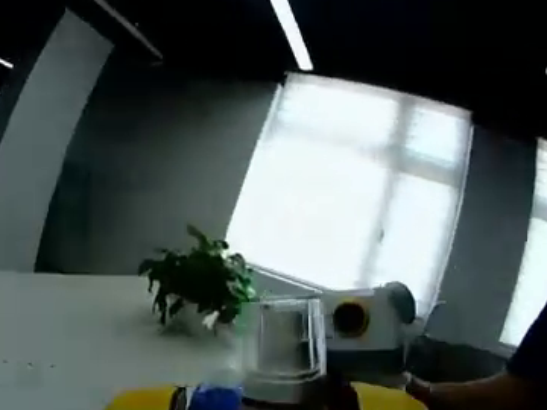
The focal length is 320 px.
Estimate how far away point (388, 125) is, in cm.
245.7
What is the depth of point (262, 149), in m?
2.767
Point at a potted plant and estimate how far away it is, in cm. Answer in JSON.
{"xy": [207, 278], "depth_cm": 105.6}
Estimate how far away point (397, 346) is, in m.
0.201
